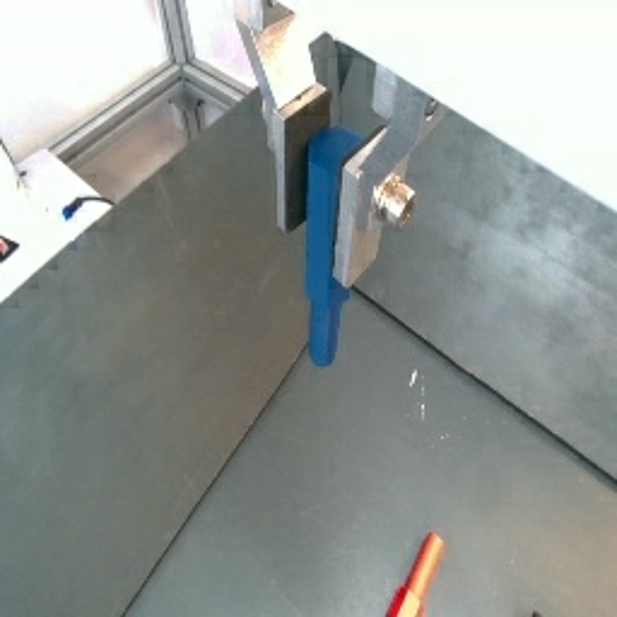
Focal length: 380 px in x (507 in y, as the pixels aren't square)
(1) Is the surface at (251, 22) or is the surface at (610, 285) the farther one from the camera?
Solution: the surface at (610, 285)
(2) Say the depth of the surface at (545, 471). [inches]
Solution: 15.1in
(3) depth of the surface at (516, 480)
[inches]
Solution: 14.9in
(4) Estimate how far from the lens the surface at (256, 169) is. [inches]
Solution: 16.0in
